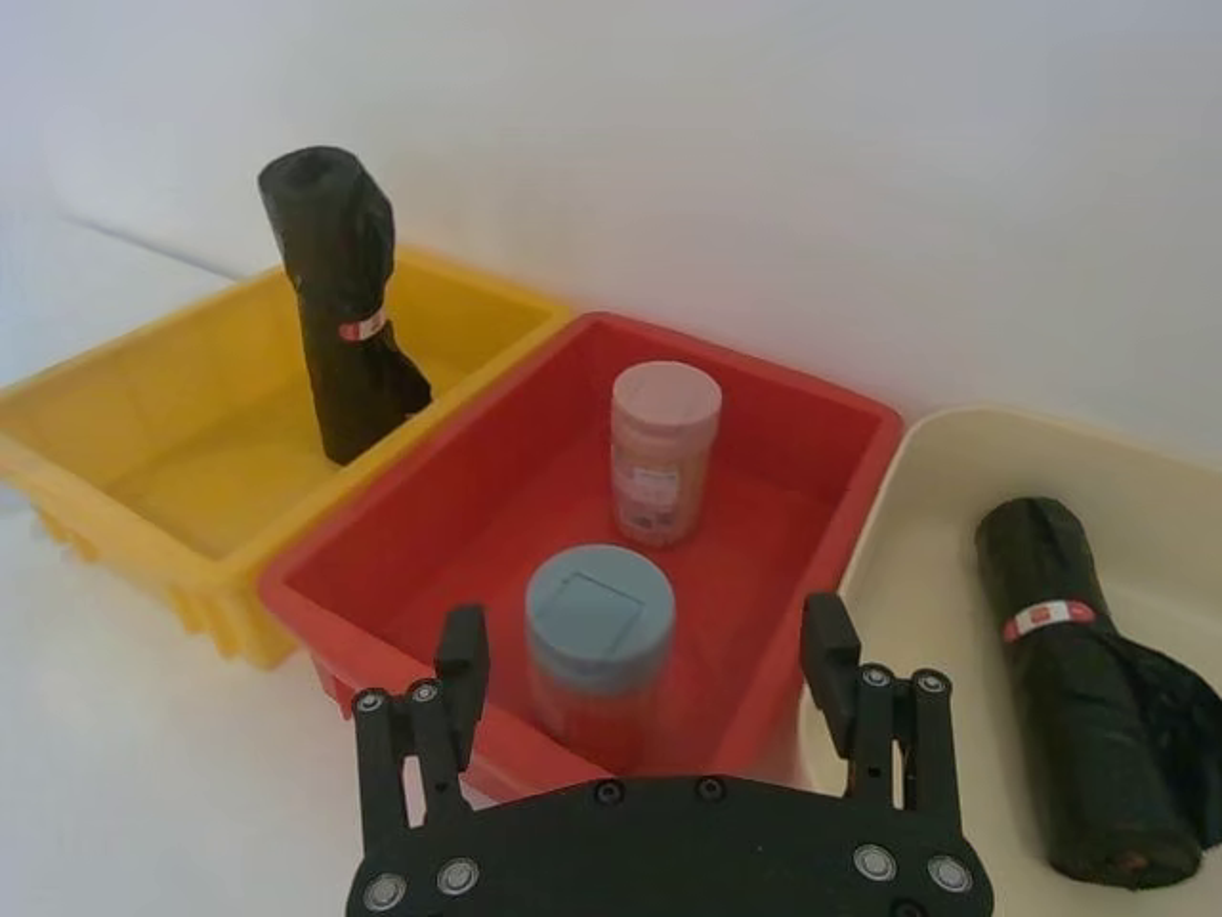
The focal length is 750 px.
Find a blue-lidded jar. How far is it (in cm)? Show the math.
Position in the image: (598, 612)
Edges: (530, 654), (665, 660)
Size in pixels = sqrt((665 - 530)**2 + (660 - 654)**2) = 135 px
Real size ~ 4.4 cm
Distance from the camera = focal length * real size / size in pixels = 750 * 4.4 / 135 = 24.4 cm
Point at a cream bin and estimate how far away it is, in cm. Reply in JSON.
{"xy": [936, 572], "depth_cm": 37.4}
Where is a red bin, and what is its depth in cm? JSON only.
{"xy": [478, 518], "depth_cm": 37.3}
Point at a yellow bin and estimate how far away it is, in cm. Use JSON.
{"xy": [153, 411], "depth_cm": 40.2}
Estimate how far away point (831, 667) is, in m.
0.158
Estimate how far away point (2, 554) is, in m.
0.357
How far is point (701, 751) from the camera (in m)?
0.300
